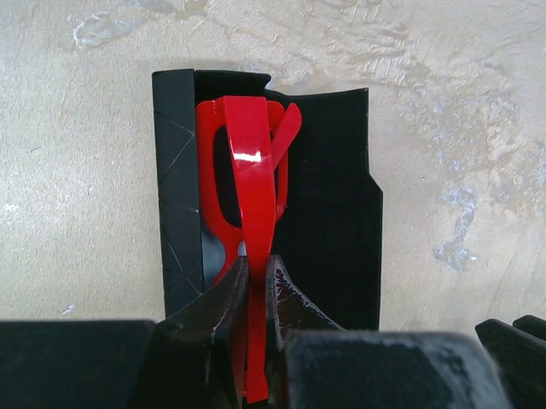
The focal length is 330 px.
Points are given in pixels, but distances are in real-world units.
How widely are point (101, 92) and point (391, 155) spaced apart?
0.542 feet

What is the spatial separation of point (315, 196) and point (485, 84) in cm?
15.2

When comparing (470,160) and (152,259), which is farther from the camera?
(470,160)

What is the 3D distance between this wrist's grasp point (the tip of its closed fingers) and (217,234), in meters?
0.023

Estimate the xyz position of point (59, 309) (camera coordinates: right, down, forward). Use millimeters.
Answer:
(-105, 49, 158)

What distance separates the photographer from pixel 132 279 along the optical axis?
167 mm

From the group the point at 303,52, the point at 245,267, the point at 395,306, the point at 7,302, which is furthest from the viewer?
the point at 395,306

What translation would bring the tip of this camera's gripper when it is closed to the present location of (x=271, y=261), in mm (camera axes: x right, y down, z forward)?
(6, -3, -15)

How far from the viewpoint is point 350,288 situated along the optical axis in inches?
6.82

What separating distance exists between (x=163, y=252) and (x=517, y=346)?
17.4 centimetres

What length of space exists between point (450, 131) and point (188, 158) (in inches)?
6.86

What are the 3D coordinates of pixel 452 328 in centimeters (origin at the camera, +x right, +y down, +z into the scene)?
(12.3, 8.5, 23.1)

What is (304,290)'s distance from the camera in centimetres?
18.1

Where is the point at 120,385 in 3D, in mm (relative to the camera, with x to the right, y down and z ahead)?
(-14, 16, 29)

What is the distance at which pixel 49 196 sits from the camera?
0.154m

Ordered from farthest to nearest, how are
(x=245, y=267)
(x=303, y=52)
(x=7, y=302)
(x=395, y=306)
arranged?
(x=395, y=306) → (x=303, y=52) → (x=7, y=302) → (x=245, y=267)

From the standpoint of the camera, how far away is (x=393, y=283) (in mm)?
214

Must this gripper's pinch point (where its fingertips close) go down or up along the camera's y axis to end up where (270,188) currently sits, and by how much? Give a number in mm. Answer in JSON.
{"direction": "up", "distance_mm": 32}

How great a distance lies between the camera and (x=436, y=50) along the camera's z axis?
213mm

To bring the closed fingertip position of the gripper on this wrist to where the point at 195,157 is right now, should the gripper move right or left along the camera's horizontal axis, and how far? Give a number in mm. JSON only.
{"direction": "left", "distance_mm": 26}

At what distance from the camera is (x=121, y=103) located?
0.528 feet

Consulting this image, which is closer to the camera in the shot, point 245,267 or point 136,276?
point 245,267

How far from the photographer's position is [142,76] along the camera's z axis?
0.163 meters

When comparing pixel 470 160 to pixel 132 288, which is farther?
pixel 470 160

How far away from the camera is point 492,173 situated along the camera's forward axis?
0.764 feet

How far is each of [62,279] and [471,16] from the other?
291 millimetres

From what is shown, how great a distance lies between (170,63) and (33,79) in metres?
0.061
